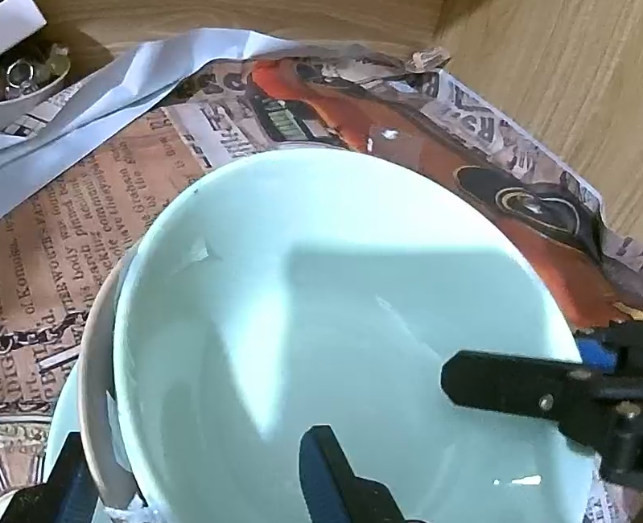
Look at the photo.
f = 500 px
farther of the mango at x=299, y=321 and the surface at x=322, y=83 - Mango not visible
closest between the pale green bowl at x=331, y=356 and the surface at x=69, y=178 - The pale green bowl at x=331, y=356
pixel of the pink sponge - Pink sponge not visible
